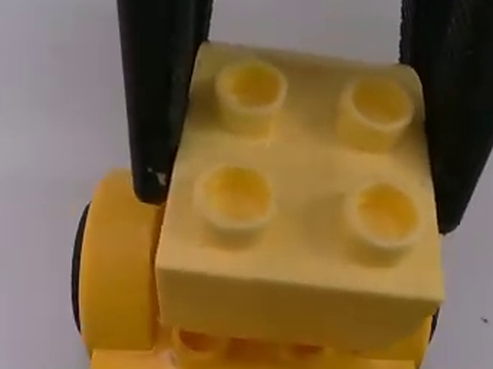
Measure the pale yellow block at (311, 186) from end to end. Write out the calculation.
Real span ≈ 4.0 cm
Edge pixels: (291, 340), (328, 57)
Span in pixels = sqrt((328 - 291)^2 + (340 - 57)^2) = 285 px
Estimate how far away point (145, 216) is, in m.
0.087
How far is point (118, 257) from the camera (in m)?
0.086
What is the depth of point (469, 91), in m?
0.065
